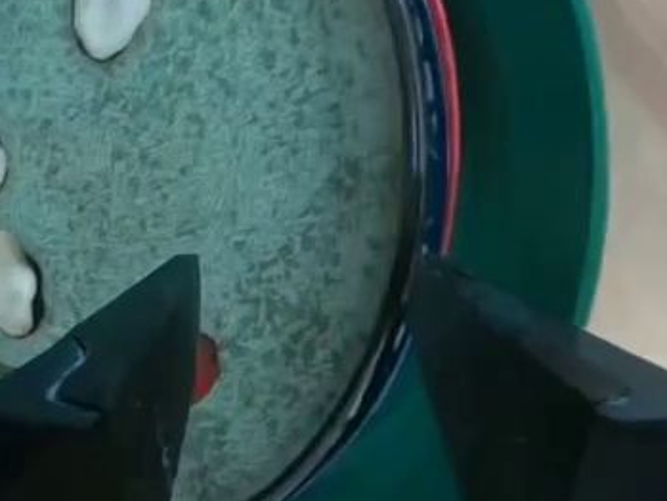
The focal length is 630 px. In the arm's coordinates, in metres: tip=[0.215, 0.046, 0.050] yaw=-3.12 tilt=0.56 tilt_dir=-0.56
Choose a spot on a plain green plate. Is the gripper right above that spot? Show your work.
Plain green plate: at (534, 180)
Spot straight below the gripper: (374, 258)
Gap right in the picture ≈ 0.030 m
Gap up in the picture ≈ 0.016 m
Picture right, in the arm's axes = (cos(yaw), sin(yaw)) = (cos(-3.12), sin(-3.12)) = (-1.000, -0.022)
Picture up, in the arm's axes = (-sin(yaw), cos(yaw)) = (0.022, -1.000)
Move = gap right × picture right + gap up × picture up = 0.030 × (-1.000, -0.022) + 0.016 × (0.022, -1.000) = (-0.030, -0.017) m
Goal = tip + move = (0.215, 0.046) + (-0.030, -0.017) = (0.185, 0.029) m
Distance to move = √((-0.030)² + (-0.017)²) = 0.034 m
Lined up (within 0.02 m)? 0.034 ≥ 0.02, so no
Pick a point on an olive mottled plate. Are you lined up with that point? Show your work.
Olive mottled plate: at (213, 148)
Spot straight below the gripper: (374, 258)
Gap right in the picture ≈ -0.040 m
Gap up in the picture ≈ 0.023 m
Picture right, in the arm's axes = (cos(yaw), sin(yaw)) = (cos(-3.12), sin(-3.12)) = (-1.000, -0.022)
Picture up, in the arm's axes = (-sin(yaw), cos(yaw)) = (0.022, -1.000)
Move = gap right × picture right + gap up × picture up = -0.040 × (-1.000, -0.022) + 0.023 × (0.022, -1.000) = (0.041, -0.022) m
Goal = tip + move = (0.215, 0.046) + (0.041, -0.022) = (0.256, 0.024) m
Distance to move = √(0.041² + (-0.022)²) = 0.047 m
Lined up (within 0.02 m)? 0.047 ≥ 0.02, so no
